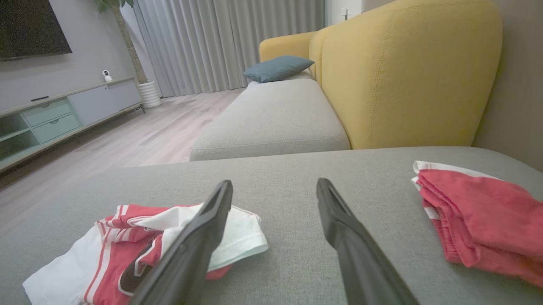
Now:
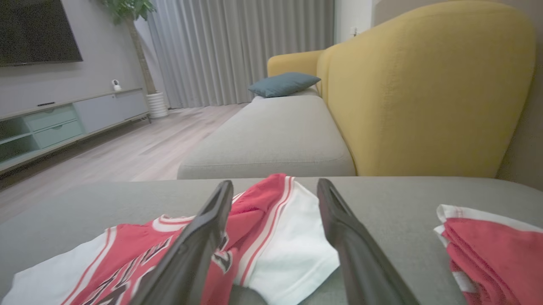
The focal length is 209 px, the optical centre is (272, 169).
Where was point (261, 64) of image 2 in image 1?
[252, 48]
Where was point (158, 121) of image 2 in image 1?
[152, 111]
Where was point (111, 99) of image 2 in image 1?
[104, 90]
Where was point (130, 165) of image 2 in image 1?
[132, 155]
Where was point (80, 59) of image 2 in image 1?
[69, 51]
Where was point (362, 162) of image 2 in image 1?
[355, 137]
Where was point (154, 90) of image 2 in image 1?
[145, 79]
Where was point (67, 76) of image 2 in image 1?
[57, 69]
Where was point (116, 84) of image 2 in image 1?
[107, 74]
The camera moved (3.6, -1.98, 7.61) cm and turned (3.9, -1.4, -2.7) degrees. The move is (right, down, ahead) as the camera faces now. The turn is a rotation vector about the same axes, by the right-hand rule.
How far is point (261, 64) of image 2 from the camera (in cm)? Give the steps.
In image 1: (252, 48)
Lens distortion: small
Corrected for the turn = (252, 48) rotated by (-3.9, 1.4, 2.7) degrees = (263, 66)
Parallax in x = 263 − 261 = 2 px, too small to triangulate
Depth ≈ 345.8 cm
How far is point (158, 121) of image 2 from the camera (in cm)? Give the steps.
In image 1: (152, 111)
Lens distortion: small
Corrected for the turn = (152, 111) rotated by (-3.9, 1.4, 2.7) degrees = (163, 121)
Parallax in x = 163 − 158 = 5 px, too small to triangulate
Depth ≈ 303.2 cm
